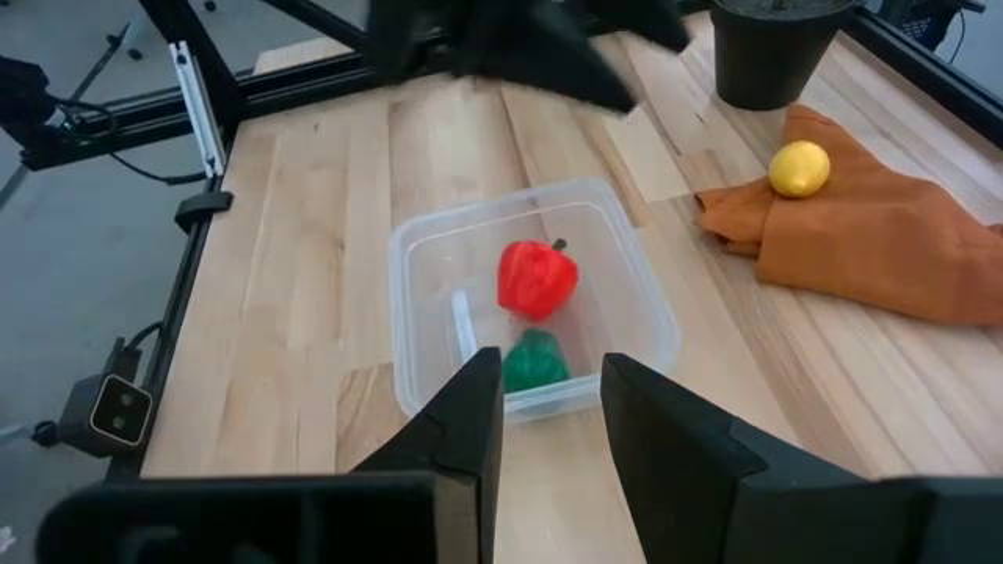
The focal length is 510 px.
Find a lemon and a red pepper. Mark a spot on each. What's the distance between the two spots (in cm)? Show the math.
Lemon: at (800, 165), depth: about 40.0 cm
Red pepper: at (538, 271), depth: about 35.7 cm
Difference across the image: about 22.8 cm
Depth difference = 40.0 - 35.7 = 4.3 cm
Straight-line distance = sqrt(difference across the image^2 + depth difference^2) = sqrt(22.8^2 + 4.3^2) = 23.2 cm
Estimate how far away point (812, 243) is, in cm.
36.1
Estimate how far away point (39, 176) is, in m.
2.34
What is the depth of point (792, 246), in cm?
36.7
